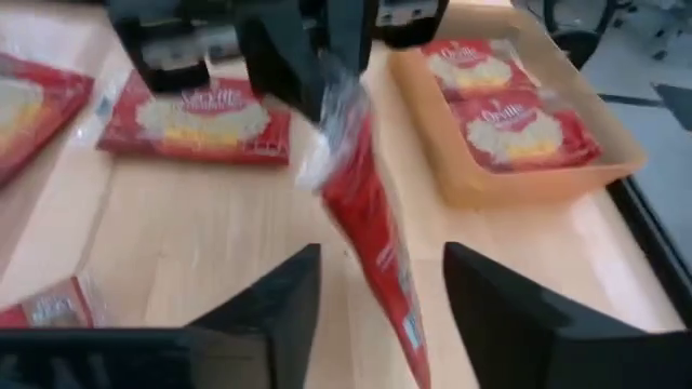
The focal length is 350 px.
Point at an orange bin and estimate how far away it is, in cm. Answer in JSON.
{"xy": [474, 187], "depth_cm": 28.7}
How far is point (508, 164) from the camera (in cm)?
33.0
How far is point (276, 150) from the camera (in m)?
0.31
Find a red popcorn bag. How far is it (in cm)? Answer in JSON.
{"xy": [210, 124], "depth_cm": 31.2}
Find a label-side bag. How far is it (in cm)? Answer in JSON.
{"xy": [524, 133], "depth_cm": 35.5}
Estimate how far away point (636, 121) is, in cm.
193.9
